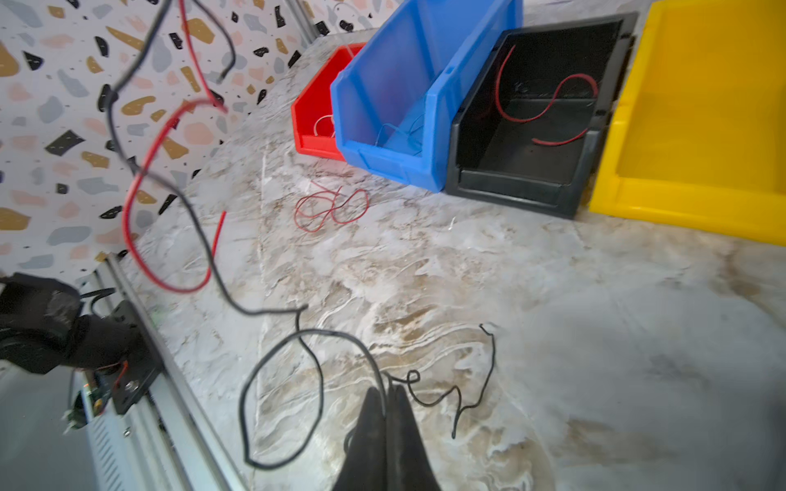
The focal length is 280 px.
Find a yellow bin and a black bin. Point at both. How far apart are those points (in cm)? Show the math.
Yellow bin: at (694, 156), depth ≈ 24.1 cm
Black bin: at (514, 164), depth ≈ 30.9 cm
Gap across the image ≈ 12.7 cm
Depth gap = 30.9 - 24.1 = 6.8 cm
Total distance = sqrt(gap across the image^2 + depth gap^2) = sqrt(12.7^2 + 6.8^2) = 14.4 cm
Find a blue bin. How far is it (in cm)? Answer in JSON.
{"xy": [405, 84], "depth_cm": 40.7}
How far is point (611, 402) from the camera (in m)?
0.188
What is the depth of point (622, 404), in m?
0.186
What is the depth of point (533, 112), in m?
0.334
